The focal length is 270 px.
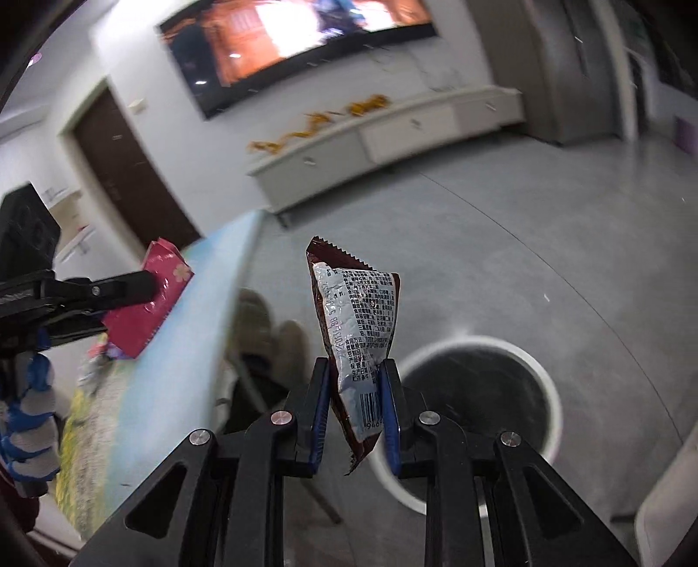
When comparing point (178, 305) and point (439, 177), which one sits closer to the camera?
point (178, 305)

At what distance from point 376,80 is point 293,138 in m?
0.650

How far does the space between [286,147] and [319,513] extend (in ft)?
5.253

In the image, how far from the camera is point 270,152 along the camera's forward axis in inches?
53.53

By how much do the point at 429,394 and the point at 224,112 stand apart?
1.748 metres

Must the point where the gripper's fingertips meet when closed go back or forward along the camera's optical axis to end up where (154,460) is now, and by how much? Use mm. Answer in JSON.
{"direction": "forward", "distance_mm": 29}

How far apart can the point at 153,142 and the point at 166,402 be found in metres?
1.845

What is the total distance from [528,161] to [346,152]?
103.7 centimetres

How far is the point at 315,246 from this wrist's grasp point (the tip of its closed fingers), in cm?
7.0

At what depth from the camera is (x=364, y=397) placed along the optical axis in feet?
0.345

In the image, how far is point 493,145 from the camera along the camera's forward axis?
1.416 metres

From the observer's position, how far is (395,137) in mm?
1299

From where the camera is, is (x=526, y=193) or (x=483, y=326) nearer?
(x=483, y=326)

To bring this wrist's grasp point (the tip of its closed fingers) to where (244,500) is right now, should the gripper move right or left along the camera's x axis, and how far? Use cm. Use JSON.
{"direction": "left", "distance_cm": 2.7}

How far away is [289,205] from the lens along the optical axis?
4.702ft

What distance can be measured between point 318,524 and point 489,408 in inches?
17.44

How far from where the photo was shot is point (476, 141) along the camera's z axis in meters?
1.545

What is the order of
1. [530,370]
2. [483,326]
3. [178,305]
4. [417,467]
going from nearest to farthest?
[417,467], [530,370], [178,305], [483,326]

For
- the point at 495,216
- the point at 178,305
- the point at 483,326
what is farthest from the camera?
the point at 495,216

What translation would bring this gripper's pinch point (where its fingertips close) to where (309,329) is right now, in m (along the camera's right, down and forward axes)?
(-0.149, 0.069, 0.741)

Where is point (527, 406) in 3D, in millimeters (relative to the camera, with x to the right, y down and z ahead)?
(245, 154, 302)

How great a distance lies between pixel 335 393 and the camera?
4.12 inches

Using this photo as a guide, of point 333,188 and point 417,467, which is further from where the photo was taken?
point 333,188

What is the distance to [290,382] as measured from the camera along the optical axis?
621 mm

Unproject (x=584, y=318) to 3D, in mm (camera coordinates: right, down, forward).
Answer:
(609, 54, 518)

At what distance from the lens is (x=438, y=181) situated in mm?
1271

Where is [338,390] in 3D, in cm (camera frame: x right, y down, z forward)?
(-0.6, 3.7, 10.4)
